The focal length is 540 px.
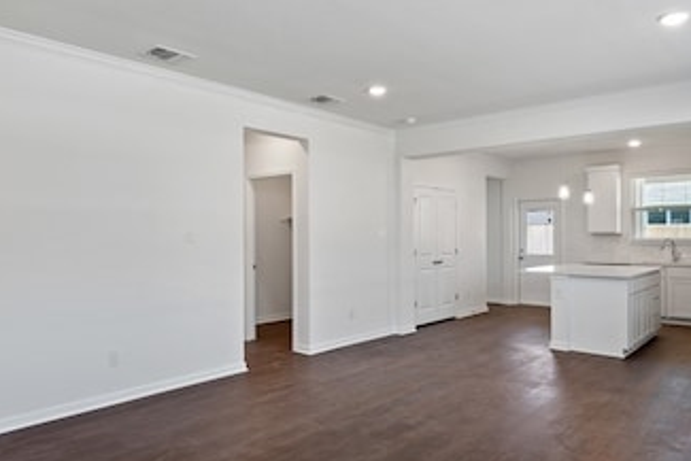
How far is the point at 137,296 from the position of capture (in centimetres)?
436

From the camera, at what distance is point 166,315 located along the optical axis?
180 inches

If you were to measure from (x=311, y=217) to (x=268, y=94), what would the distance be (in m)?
1.46

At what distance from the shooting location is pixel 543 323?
8064mm

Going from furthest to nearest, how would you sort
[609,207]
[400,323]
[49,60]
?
[609,207] > [400,323] > [49,60]

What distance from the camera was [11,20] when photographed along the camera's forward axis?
345cm

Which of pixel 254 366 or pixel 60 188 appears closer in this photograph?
pixel 60 188

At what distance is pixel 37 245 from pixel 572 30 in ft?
13.1

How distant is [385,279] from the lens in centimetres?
719

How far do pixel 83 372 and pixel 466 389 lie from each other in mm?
3129

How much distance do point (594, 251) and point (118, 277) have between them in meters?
7.81

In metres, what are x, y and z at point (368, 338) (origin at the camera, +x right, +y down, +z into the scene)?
(0.27, 1.37, 6.80)

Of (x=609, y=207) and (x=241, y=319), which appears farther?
(x=609, y=207)

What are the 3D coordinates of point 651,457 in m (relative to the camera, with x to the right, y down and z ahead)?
(1.82, 1.36, 3.30)

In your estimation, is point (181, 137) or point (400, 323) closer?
point (181, 137)

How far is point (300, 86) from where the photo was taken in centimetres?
504

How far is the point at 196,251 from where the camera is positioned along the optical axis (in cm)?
484

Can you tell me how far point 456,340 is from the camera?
22.4ft

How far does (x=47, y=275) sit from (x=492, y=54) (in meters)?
3.70

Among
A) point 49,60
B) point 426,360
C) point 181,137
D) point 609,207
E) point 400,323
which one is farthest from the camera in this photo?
point 609,207

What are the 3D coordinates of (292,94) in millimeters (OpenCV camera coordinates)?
(-544, -1336, 5353)

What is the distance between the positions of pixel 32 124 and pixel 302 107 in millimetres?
2793

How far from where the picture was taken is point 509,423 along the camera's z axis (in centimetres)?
386
